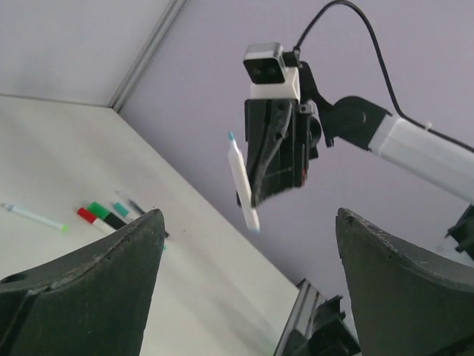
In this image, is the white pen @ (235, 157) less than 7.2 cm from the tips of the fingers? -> Nope
